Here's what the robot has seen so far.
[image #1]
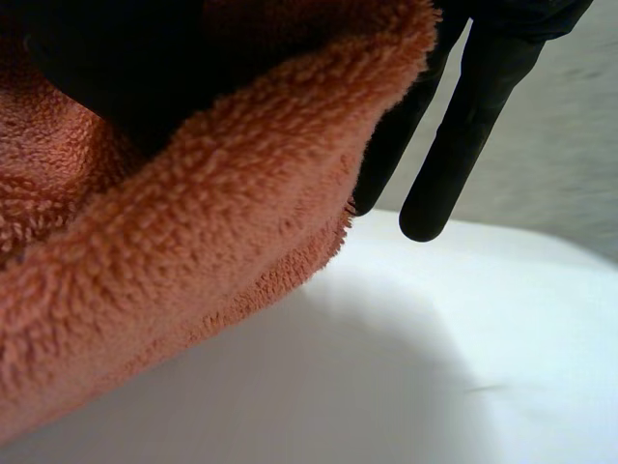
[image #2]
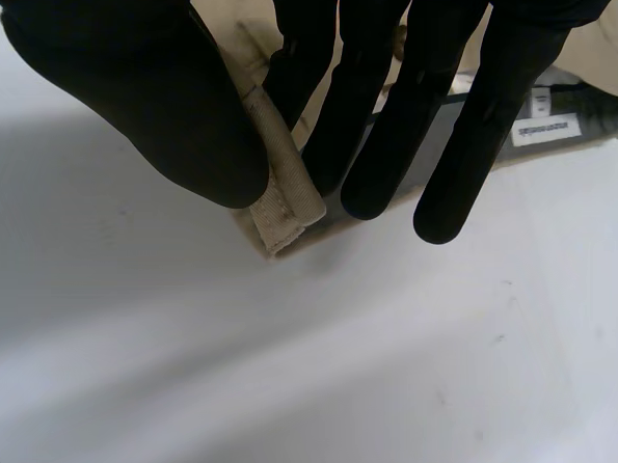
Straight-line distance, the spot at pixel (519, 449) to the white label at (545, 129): 20.8 centimeters.
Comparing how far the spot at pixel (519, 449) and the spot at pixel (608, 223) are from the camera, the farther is the spot at pixel (608, 223).
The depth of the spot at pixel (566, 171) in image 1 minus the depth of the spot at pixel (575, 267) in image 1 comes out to 13.4 centimeters.
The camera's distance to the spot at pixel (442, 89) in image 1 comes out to 48.9 centimeters.
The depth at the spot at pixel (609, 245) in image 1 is 53.1 centimeters.
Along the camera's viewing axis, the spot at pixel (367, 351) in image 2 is 20.5 centimeters out.
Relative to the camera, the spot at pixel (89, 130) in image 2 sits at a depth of 16.6 centimeters.
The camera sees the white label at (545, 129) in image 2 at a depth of 27.9 centimeters.
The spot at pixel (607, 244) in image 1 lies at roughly 53.0 centimeters from the camera.
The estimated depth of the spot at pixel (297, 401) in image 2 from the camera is 18.8 centimeters.
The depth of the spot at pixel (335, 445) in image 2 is 19.3 centimeters.
